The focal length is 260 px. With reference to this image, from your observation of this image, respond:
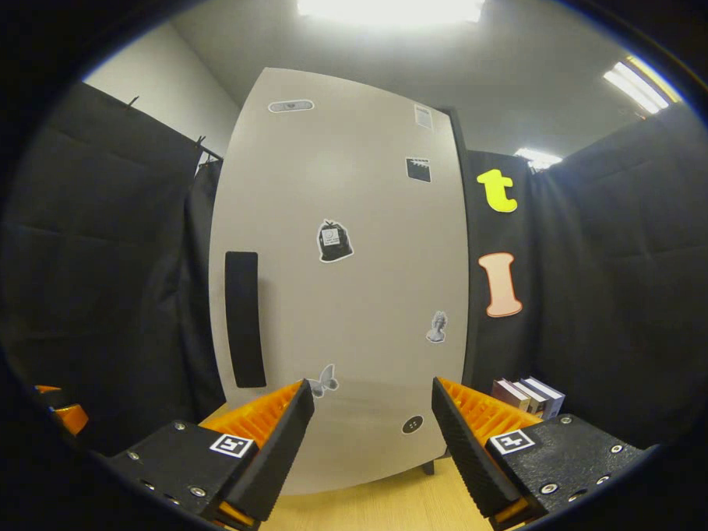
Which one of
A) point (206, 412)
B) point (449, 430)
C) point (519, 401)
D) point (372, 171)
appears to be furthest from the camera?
point (206, 412)

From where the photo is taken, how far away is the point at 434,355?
331 mm

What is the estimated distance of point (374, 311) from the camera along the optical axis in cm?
30.9

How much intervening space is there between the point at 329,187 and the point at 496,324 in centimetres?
89.6

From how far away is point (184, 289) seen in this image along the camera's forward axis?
36.29 inches

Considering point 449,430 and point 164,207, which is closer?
point 449,430

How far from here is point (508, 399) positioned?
0.429 m

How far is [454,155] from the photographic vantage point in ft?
1.187

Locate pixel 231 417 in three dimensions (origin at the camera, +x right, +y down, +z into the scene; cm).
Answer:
(-5.8, 7.9, 8.3)

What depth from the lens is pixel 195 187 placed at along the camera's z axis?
1.024 metres

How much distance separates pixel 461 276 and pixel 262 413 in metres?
0.333

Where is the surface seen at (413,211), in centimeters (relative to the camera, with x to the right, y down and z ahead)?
(8.4, -8.7, 33.3)

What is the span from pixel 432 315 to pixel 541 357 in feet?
2.820

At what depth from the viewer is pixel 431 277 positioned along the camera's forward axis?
1.102 ft

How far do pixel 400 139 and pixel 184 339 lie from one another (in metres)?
1.146

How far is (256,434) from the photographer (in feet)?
0.255

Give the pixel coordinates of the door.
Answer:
[353, 297]

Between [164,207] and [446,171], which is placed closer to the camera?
[446,171]
